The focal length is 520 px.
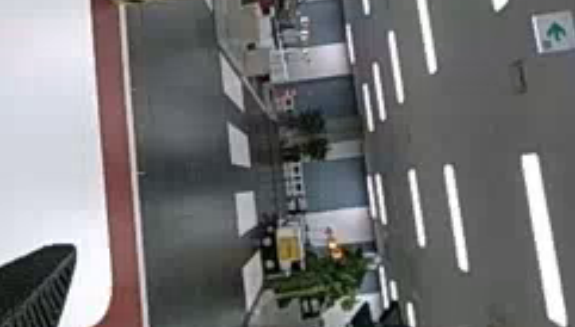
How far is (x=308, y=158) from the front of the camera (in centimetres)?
1062.3

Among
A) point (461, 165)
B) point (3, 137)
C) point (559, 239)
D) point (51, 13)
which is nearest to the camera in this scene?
point (3, 137)

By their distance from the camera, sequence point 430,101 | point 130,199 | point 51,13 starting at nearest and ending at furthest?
1. point 51,13
2. point 130,199
3. point 430,101

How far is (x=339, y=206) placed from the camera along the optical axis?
10631 millimetres

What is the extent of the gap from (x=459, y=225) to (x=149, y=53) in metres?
4.31

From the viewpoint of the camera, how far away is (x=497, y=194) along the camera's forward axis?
16.167 feet

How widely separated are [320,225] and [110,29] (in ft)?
26.45

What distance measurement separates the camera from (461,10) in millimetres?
5125

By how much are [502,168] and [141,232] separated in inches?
125.06

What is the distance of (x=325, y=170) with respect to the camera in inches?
417.78

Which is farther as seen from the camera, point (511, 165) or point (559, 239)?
point (511, 165)

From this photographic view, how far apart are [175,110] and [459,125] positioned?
126.99 inches

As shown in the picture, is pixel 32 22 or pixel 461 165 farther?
pixel 461 165

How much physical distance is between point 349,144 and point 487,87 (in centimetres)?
593.8

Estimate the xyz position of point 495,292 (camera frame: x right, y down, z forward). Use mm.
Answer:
(2116, 1303, 5453)

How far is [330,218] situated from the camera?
417.51 inches

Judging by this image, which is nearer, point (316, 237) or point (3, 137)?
point (3, 137)

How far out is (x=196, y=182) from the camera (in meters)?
4.88

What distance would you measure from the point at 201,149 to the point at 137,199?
2.00 metres

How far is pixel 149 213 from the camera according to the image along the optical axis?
3419 mm

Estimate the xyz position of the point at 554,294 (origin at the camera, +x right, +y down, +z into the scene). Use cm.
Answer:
(195.4, 95.2, 391.1)

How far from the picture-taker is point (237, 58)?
805.8cm

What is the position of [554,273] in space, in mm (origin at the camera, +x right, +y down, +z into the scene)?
(1939, 789, 3867)
